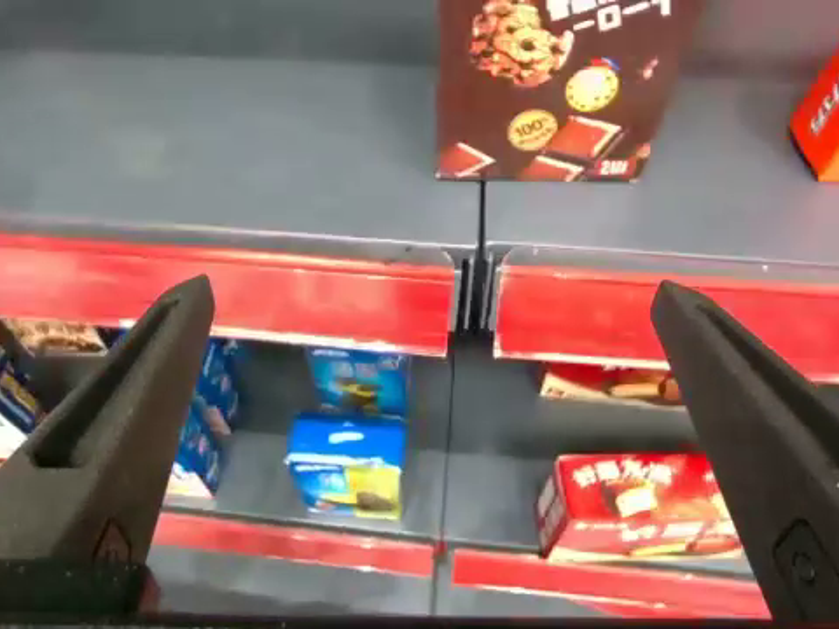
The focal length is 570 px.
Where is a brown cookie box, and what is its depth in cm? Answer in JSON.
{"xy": [547, 88], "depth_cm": 21.8}
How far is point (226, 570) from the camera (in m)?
0.606
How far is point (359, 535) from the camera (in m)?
0.565
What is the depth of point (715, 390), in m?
0.102
